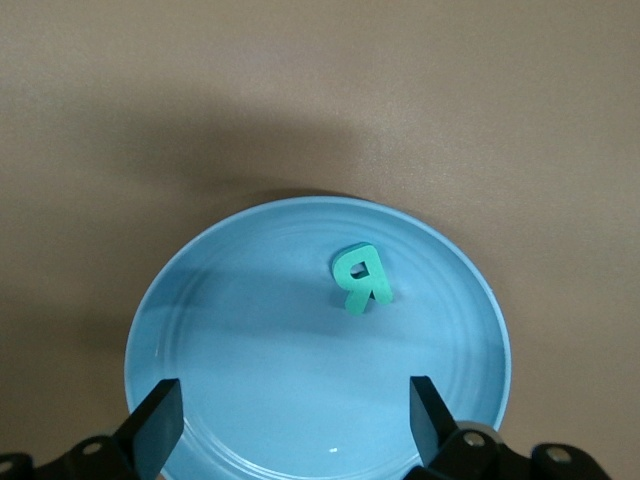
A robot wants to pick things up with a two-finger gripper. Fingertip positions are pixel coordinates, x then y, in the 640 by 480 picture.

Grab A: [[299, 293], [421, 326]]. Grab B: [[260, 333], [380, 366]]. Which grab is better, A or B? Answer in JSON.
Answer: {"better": "A", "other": "misses"}

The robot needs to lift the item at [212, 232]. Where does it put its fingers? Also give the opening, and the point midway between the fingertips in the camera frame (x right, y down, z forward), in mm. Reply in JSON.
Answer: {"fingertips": [[316, 179], [328, 326]], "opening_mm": 77, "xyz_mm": [0, 7, 197]}

